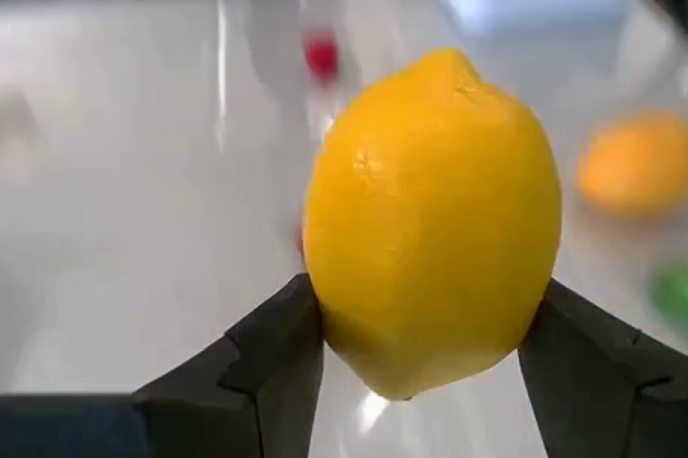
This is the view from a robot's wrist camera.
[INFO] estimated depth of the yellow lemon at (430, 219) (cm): 7.8
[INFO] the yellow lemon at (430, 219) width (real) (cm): 4.8
